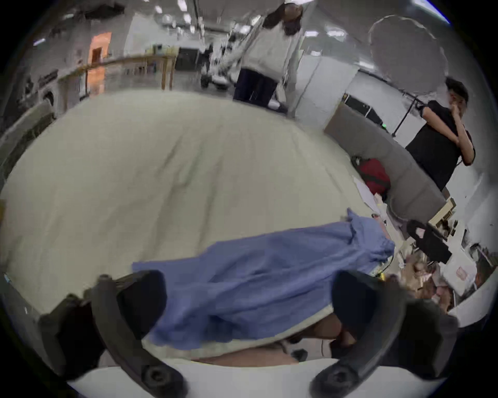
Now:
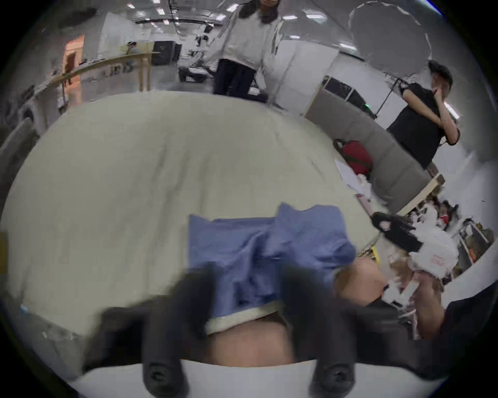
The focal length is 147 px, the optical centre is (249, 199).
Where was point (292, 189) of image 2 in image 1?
[309, 203]
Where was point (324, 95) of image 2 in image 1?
[343, 111]
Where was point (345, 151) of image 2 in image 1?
[363, 169]
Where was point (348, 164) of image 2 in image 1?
[365, 183]
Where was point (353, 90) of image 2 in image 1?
[371, 109]
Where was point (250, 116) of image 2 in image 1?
[269, 125]
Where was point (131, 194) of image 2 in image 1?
[132, 188]
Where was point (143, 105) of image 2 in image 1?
[162, 103]
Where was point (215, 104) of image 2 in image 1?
[234, 111]
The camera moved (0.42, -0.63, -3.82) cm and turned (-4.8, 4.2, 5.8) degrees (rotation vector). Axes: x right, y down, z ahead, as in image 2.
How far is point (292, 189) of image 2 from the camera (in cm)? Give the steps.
Match in image 1: (309, 203)
Lens distortion: small
With the camera's turn undone = (309, 203) rotated by (4.8, -4.2, -5.8) degrees = (296, 185)
Parallax in x = 296 − 292 = 4 px, too small to triangulate
Depth ≈ 43.3 cm
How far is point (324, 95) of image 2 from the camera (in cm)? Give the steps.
Match in image 1: (343, 111)
Lens distortion: too large to triangulate
Depth ≈ 95.7 cm
